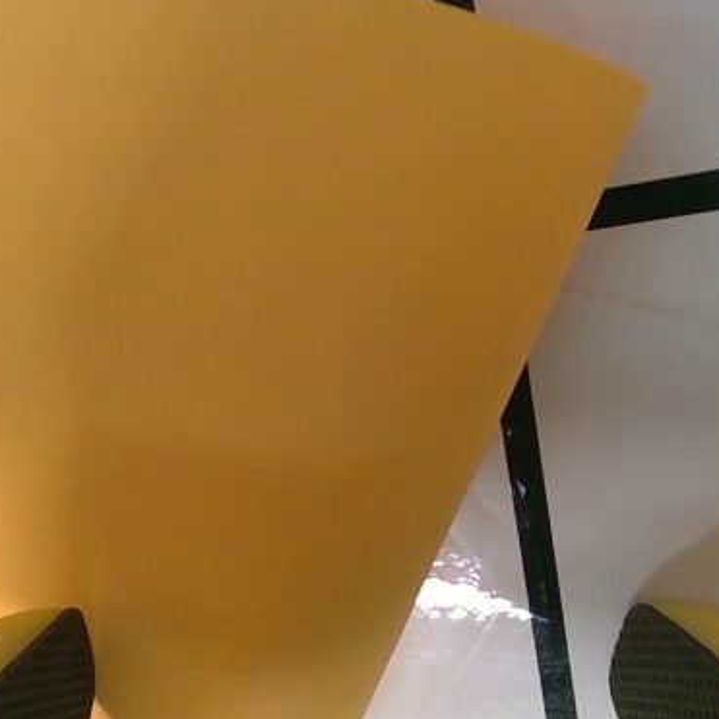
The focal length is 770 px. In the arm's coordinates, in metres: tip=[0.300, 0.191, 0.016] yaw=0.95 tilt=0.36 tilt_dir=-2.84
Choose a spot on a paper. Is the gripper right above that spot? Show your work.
Paper: pixel (229, 219)
Going straight down, the gripper lands at: (374, 614)
Gap right in the picture: about -0.017 m
Gap up in the picture: about 0.051 m
Picture right, in the arm's axes = (cos(yaw), sin(yaw)) = (cos(0.95), sin(0.95)) = (0.582, 0.813)
Picture up, in the arm's axes = (-sin(yaw), cos(yaw)) = (-0.813, 0.582)
Move = gap right * picture right + gap up * picture up = -0.017 * (0.582, 0.813) + 0.051 * (-0.813, 0.582) = (-0.051, 0.016) m
Target = tip + move = (0.300, 0.191) + (-0.051, 0.016) = (0.249, 0.207) m
Length of the move = sqrt((-0.051)^2 + 0.016^2) = 0.053 m
Lined up (within 0.02 m)? 0.053 >= 0.02, so no
